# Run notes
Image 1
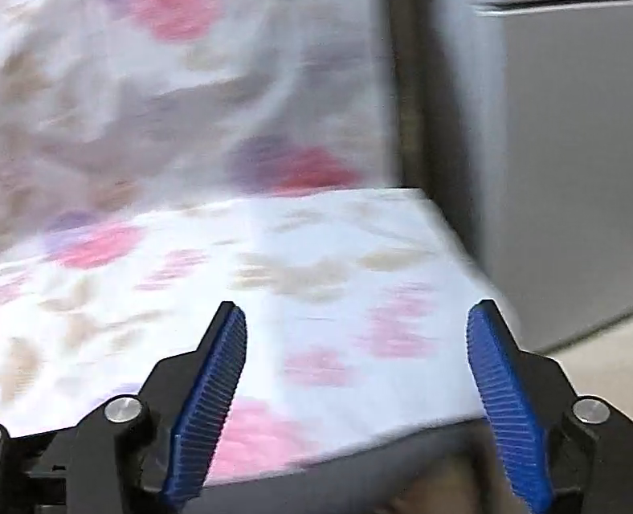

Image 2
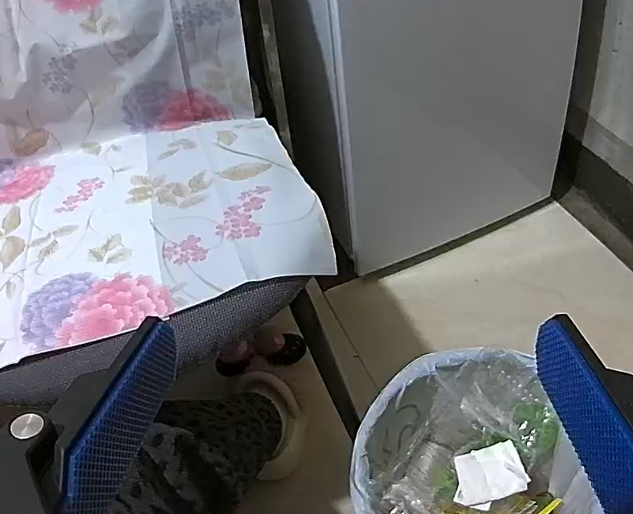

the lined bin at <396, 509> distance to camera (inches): 17.5
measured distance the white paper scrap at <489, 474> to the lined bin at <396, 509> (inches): 3.9
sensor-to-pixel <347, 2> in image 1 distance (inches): 17.8
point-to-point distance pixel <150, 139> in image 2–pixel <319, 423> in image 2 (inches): 20.3
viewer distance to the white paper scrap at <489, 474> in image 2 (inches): 17.6
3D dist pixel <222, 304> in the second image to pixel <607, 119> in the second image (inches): 36.3
